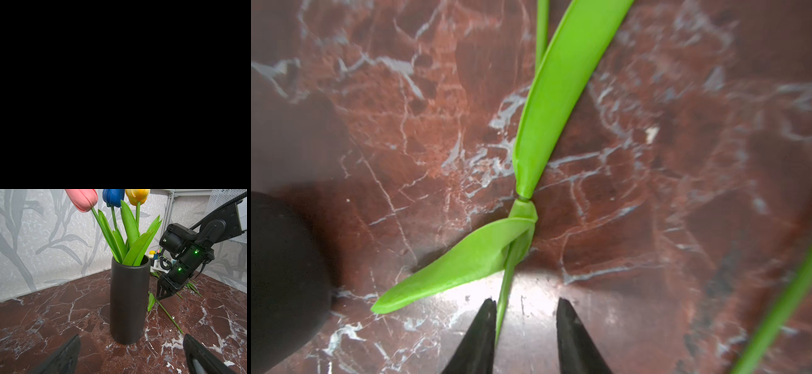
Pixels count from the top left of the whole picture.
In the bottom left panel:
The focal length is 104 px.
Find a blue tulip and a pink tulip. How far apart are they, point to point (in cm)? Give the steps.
Blue tulip: at (113, 196), depth ≈ 15.6 cm
Pink tulip: at (83, 198), depth ≈ 13.5 cm
Gap in the image plane ≈ 3.9 cm
Depth gap = 15.6 - 13.5 = 2.1 cm
Straight-line distance = √(gap in the image plane² + depth gap²) = √(3.9² + 2.1²) = 4.4 cm
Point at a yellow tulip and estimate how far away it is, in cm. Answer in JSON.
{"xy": [137, 196], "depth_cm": 14.4}
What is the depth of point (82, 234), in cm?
47.0
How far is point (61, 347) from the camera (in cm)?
7.7
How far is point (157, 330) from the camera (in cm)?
31.5
